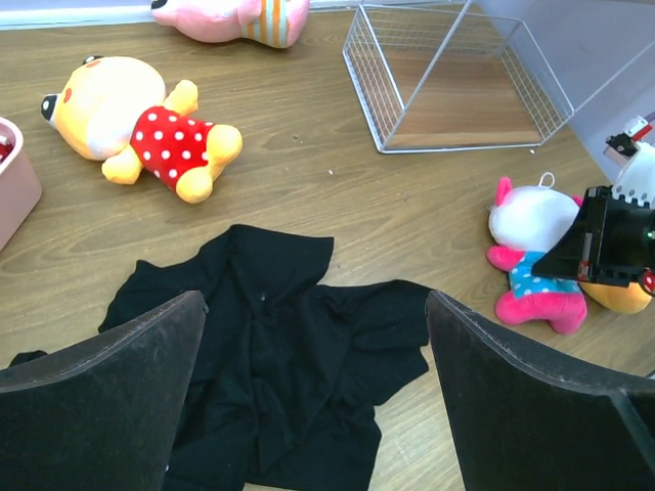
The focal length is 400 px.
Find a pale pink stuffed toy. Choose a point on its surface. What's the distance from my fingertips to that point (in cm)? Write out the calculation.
Where the fingertips would meet: pixel (312, 300), depth ~ 14.9 cm
Pale pink stuffed toy: pixel (273, 23), depth ~ 52.8 cm
Ahead = object depth - fingertip depth = 52.8 - 14.9 = 37.9 cm
Right of the fingertips ~ -6.9 cm
Down from the fingertips ~ -32.1 cm
Total distance = sqrt(ahead**2 + right**2 + down**2) = sqrt(37.9**2 + (-6.9)**2 + (-32.1)**2) = 50.1 cm
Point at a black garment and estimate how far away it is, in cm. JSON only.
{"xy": [301, 355], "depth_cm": 38.5}
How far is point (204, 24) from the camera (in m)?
0.51
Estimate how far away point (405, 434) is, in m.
0.41
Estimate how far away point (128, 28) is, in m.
0.53
